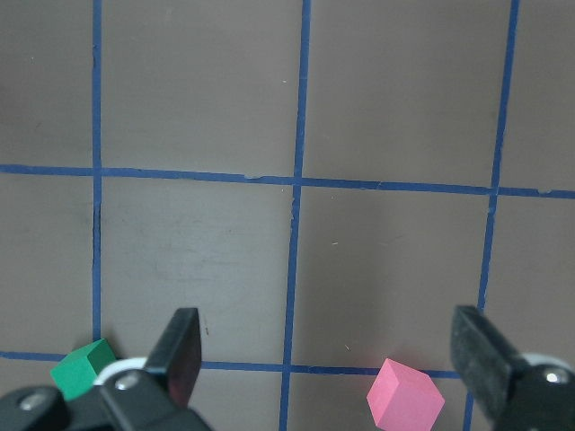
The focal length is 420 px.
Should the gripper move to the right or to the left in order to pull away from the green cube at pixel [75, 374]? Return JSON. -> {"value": "right"}
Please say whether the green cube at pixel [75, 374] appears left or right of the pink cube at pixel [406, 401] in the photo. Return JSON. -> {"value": "left"}
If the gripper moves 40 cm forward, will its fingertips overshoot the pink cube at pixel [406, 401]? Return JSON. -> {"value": true}
